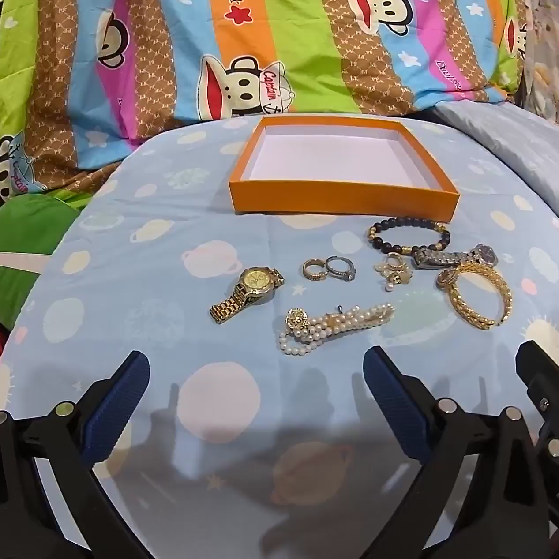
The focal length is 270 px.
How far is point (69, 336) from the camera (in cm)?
17.6
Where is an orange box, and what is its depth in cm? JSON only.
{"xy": [299, 163], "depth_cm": 29.7}
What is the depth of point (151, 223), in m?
0.258
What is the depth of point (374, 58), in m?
0.444
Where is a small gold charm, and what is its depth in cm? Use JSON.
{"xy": [397, 273], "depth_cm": 17.3}
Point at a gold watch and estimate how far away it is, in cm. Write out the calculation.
Pixel: (257, 281)
Edge pixels: (209, 311), (275, 269)
Size in the image = √((275 − 209)² + (311 − 269)²) = 78 px
True size ≈ 5.2 cm
Depth = focal length × true size / size in the image = 270 × 5.2 / 78 = 18.0 cm
